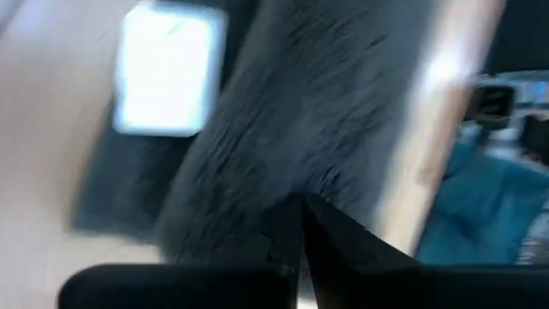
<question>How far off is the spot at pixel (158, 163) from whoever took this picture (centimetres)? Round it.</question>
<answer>14 cm</answer>
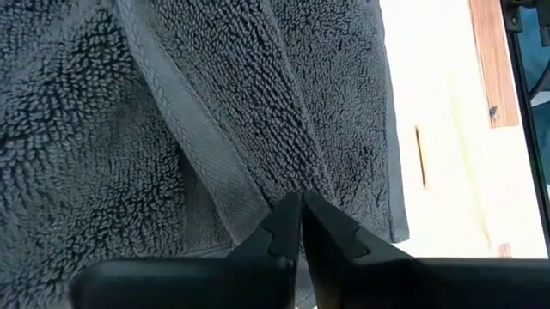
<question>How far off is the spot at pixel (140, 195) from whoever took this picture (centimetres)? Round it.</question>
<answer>10 cm</answer>
